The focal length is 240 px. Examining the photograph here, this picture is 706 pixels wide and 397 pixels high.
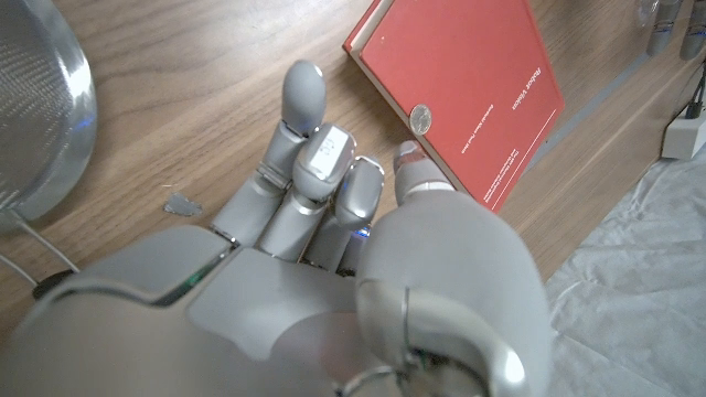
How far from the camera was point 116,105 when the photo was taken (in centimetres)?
15.4

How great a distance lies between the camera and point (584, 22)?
329mm

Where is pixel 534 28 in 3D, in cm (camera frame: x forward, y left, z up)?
(24.0, -18.3, 16.0)

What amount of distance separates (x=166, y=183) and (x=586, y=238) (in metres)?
0.715

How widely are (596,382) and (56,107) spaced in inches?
24.33

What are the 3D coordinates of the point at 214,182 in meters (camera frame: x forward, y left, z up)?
(0.189, 0.103, 0.016)

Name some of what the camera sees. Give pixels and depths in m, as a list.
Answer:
- red book [469,83]: 0.224 m
- small silver coin [420,117]: 0.208 m

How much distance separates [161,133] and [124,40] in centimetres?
5.2

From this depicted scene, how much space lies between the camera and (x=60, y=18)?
0.120 metres

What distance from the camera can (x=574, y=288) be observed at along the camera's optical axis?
0.454 m

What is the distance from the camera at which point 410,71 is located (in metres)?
0.195

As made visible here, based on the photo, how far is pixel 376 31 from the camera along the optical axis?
0.576ft

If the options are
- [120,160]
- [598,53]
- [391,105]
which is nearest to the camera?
[120,160]

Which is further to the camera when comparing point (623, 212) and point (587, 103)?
point (623, 212)

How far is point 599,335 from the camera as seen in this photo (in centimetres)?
38.9

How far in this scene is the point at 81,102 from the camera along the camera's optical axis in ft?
0.410

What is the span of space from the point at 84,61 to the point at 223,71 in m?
0.070

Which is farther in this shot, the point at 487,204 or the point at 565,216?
the point at 565,216
